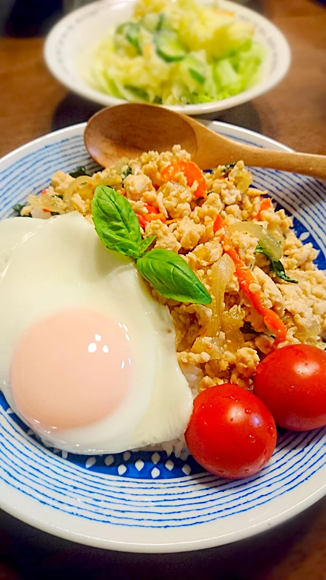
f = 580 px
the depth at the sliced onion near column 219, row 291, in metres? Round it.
About 0.20 m
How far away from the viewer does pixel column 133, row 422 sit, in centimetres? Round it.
About 19 cm
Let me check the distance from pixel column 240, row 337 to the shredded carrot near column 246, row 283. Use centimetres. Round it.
About 2 cm
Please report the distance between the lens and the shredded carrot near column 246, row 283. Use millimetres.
About 202 mm
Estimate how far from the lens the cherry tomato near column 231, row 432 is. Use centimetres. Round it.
About 18 cm
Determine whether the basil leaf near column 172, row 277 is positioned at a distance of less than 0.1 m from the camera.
No
